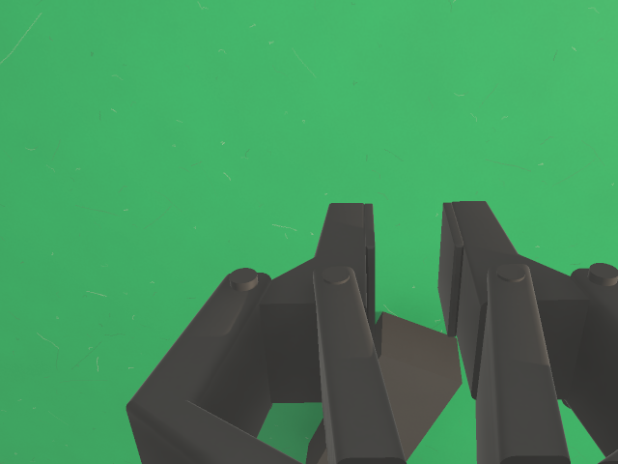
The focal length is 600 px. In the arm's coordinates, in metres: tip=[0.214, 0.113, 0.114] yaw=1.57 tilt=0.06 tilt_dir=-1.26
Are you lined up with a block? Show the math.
Block: at (408, 380)
Where the gripper would land: (403, 116)
Gap right in the picture: about 0.004 m
Gap up in the picture: about -0.096 m
Picture right, in the arm's axes = (cos(yaw), sin(yaw)) = (cos(1.57), sin(1.57)) = (0.001, 1.000)
Picture up, in the arm's axes = (-sin(yaw), cos(yaw)) = (-1.000, 0.001)
Move = gap right * picture right + gap up * picture up = 0.004 * (0.001, 1.000) + (-0.096) * (-1.000, 0.001) = (0.096, 0.004) m
Goal = tip + move = (0.214, 0.113) + (0.096, 0.004) = (0.310, 0.117) m
Length of the move = sqrt(0.096^2 + 0.004^2) = 0.096 m
Lined up (within 0.02 m)? 0.096 >= 0.02, so no
